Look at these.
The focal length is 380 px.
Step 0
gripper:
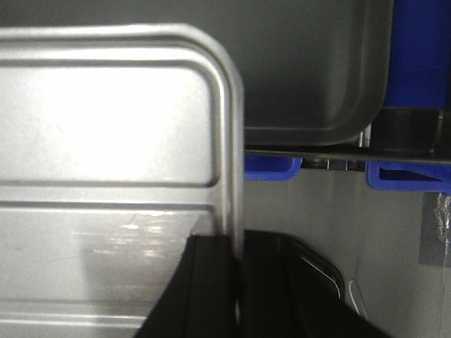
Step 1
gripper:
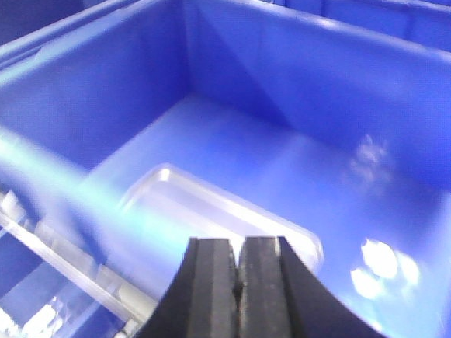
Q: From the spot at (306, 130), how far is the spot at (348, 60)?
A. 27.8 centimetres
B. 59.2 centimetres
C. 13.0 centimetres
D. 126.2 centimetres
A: C.
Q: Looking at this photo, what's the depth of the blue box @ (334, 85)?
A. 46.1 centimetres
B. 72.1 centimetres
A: A.
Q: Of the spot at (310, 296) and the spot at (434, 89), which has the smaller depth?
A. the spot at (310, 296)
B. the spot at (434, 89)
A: A.
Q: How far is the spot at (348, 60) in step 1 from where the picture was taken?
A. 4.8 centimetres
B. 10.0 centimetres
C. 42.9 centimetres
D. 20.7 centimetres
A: C.
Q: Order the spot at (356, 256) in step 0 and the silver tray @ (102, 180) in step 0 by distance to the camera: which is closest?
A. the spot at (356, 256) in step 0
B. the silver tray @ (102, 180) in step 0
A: B.
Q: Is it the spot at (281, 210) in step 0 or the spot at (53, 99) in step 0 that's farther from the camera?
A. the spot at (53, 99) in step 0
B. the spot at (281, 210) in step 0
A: B.
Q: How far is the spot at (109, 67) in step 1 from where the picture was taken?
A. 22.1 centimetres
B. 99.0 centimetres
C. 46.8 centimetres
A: C.
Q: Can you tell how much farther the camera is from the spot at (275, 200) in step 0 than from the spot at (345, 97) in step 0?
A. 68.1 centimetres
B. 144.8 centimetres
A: A.
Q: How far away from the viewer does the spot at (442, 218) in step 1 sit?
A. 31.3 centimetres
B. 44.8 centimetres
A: B.
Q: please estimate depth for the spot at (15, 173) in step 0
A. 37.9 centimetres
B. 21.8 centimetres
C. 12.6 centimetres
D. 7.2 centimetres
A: C.
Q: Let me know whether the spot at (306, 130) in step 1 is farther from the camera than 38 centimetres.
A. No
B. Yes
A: B.
